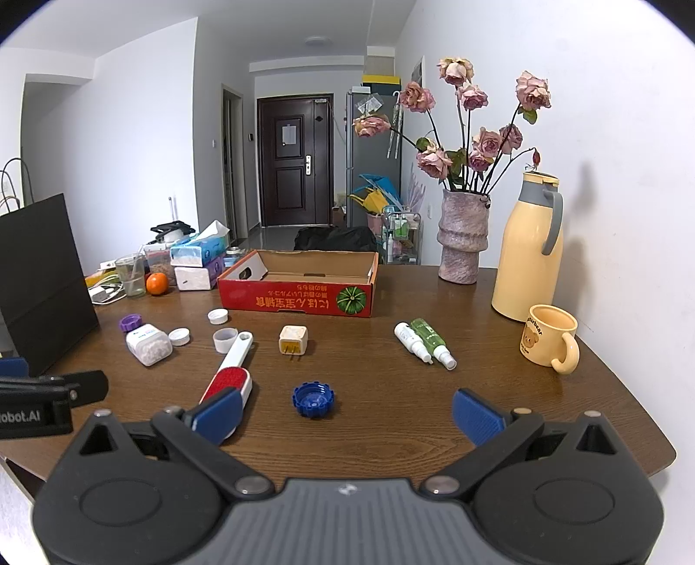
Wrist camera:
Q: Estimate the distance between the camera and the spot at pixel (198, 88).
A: 2.33 metres
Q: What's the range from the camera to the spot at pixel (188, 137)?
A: 2.45 metres
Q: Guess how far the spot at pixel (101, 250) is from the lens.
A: 2.84 metres
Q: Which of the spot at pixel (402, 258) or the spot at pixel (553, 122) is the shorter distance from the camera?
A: the spot at pixel (553, 122)
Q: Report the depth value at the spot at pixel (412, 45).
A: 2.09 metres
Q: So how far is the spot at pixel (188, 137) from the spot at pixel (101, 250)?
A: 1.66 metres
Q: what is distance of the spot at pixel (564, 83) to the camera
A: 0.54 metres
